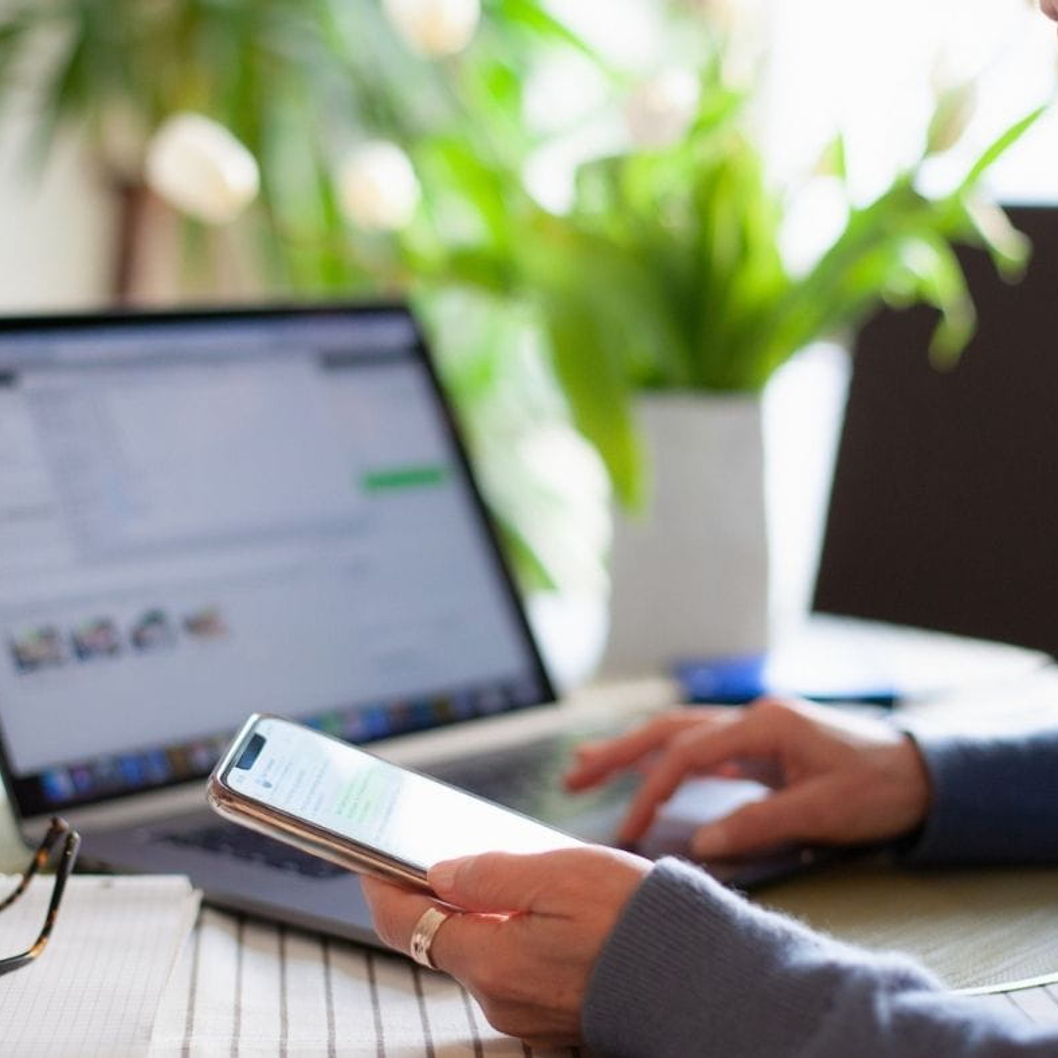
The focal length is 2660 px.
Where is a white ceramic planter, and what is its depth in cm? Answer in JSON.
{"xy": [728, 517], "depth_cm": 141.7}
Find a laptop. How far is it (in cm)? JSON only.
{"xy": [216, 575], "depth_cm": 119.1}
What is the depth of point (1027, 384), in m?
1.76
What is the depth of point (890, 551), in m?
1.81
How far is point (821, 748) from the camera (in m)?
1.12
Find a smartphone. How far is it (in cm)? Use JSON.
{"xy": [361, 804], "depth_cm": 95.4}
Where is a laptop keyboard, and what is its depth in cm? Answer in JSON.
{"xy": [473, 776], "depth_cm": 120.5}
